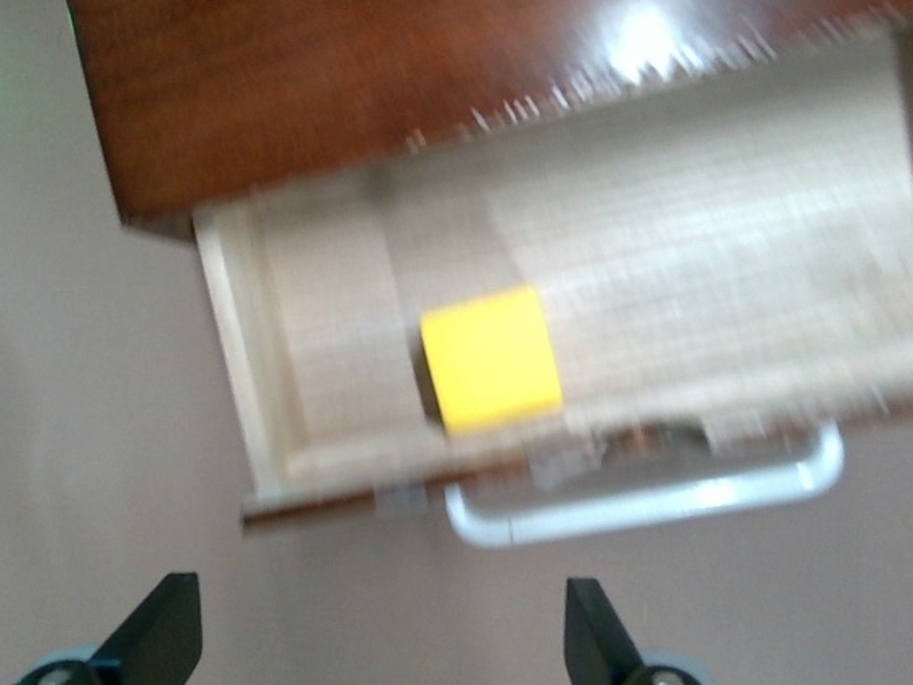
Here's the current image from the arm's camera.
(1) To widen the gap between the handle and the matte yellow block at <487, 346>, which way in the picture should the handle be slid, right or left?
Solution: Right
(2) If the handle were pushed directly away from the centre of the photo, which way would it move in the image, right or left?
Solution: Right
